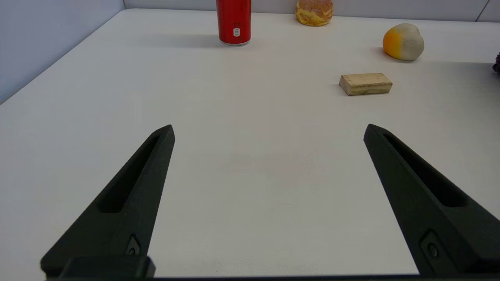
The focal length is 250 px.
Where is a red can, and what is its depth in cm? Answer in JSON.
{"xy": [233, 21], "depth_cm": 41.0}
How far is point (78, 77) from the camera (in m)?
0.355
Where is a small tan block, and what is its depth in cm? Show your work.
Position in the image: (365, 84)
Endpoints: (339, 85), (392, 82)
Apparent size = √((392 - 339)² + (85 - 82)²) = 53 px
Actual size ≈ 6.8 cm
Distance = focal length · actual size / apparent size = 250 · 6.8 / 53 = 32.1 cm
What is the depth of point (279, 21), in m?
0.545
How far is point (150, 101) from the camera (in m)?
0.315
